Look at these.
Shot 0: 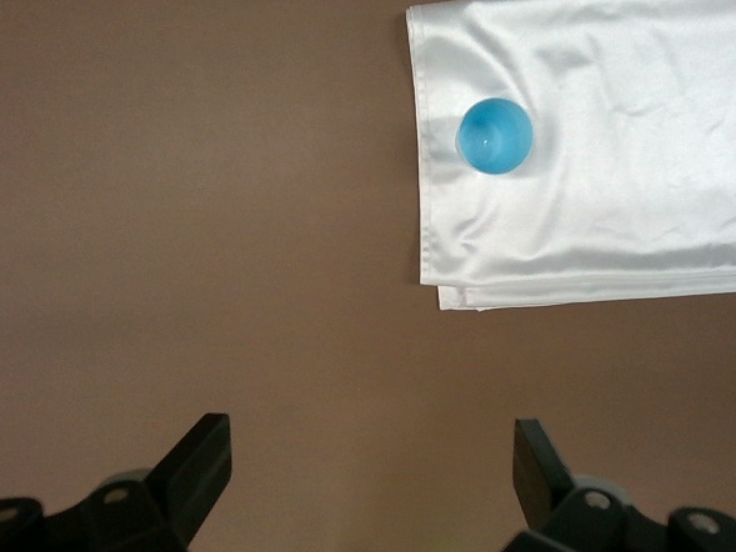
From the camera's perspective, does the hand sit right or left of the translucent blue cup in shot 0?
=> Left
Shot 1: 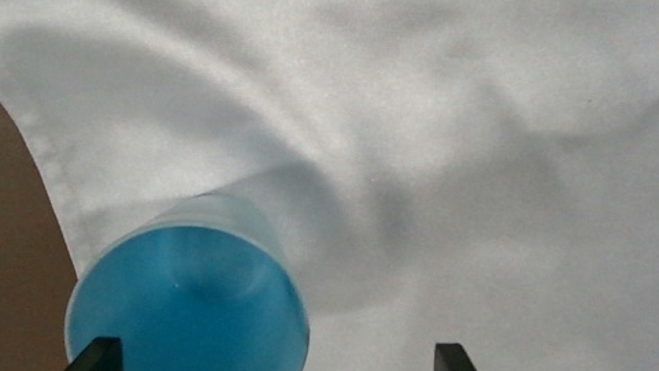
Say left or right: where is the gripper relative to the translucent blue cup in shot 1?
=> Right
